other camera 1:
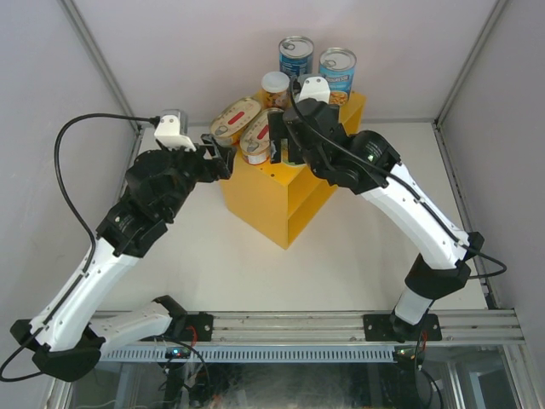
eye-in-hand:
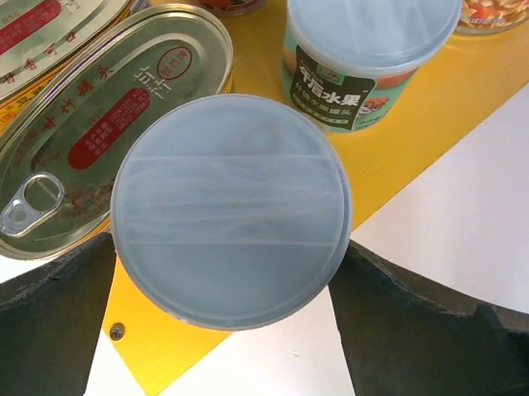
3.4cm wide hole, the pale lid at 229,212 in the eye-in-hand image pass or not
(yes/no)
no
